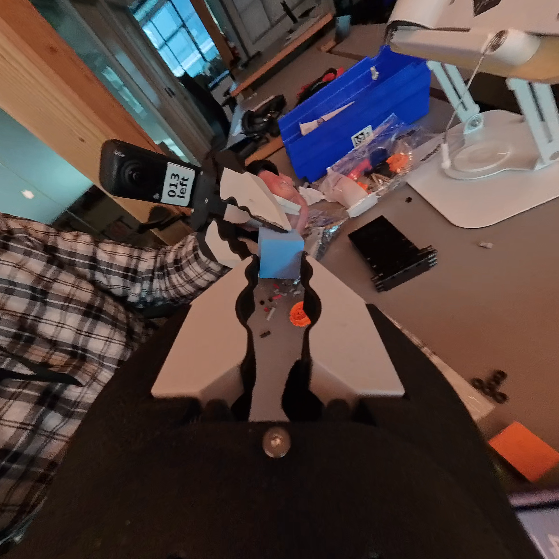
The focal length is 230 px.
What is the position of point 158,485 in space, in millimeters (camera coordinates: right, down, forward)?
(-22, 38, 43)

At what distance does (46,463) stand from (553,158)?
717mm

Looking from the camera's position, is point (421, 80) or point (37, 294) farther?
point (421, 80)

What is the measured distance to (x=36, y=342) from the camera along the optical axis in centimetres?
32.8

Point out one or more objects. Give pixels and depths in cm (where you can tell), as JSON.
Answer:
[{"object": "white stand", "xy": [484, 187], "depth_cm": 30.8}, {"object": "plaid sleeve", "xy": [75, 287], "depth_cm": 37.3}, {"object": "black plate", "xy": [393, 251], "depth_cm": 29.9}, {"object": "orange gear", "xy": [297, 316]}, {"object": "blue cube", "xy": [279, 257], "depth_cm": 13.8}, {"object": "parts bag", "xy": [363, 169], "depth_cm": 44.5}]

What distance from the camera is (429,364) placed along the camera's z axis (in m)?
0.07

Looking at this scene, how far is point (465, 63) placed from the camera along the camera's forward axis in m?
0.22

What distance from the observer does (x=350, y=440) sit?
1.96 inches

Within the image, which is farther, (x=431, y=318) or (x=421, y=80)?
(x=421, y=80)

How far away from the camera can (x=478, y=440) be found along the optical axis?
0.176 feet

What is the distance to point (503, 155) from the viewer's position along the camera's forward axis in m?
0.31

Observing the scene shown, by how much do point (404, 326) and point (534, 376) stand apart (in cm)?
10.2

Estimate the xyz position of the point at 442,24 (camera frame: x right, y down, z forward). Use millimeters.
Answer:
(163, -254, 233)

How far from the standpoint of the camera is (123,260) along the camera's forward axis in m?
0.44

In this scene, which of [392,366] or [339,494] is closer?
[339,494]

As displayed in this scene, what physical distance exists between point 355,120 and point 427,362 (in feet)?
1.72

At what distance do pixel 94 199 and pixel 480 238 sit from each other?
8.779 ft

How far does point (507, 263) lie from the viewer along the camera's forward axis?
9.74 inches
